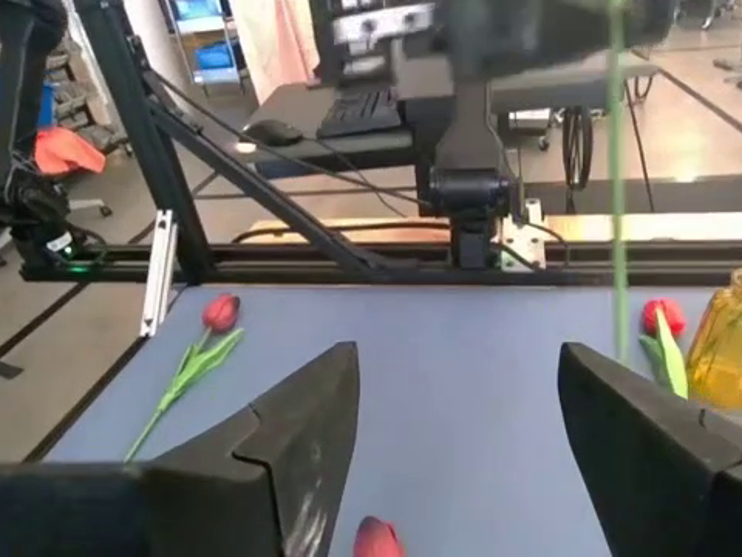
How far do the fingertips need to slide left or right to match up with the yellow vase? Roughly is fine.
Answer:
247 mm to the right
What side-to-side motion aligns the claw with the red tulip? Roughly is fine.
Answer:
218 mm to the right
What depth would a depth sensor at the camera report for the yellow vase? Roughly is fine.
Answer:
393 mm
